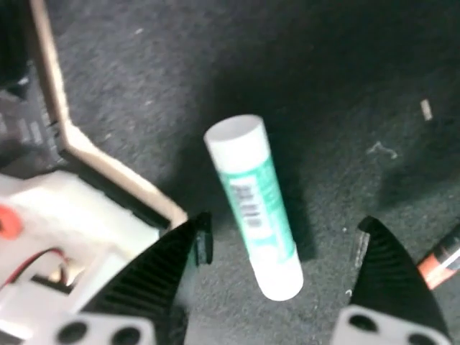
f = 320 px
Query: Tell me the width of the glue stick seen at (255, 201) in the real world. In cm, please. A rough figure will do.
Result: The glue stick seen at (255, 201) measures 2 centimetres across.
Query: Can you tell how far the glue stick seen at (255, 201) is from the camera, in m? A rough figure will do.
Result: Along the camera's viewing axis, the glue stick seen at (255, 201) is 0.12 metres out.
